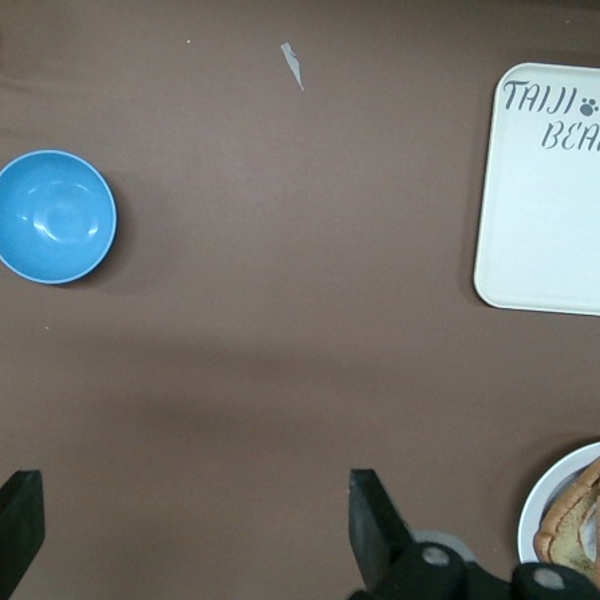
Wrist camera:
Is the breadth of the blue bowl at [48, 201] smaller than 7.2 cm? Return a boolean.
False
